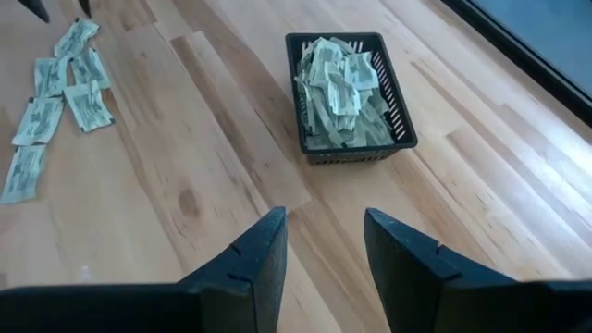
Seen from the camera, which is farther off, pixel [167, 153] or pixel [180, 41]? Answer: Pixel [180, 41], it's more distant.
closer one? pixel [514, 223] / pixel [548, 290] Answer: Closer: pixel [548, 290]
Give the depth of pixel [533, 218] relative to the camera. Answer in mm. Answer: About 319 mm from the camera.
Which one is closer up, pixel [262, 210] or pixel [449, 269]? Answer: It looks like pixel [449, 269] is nearer.
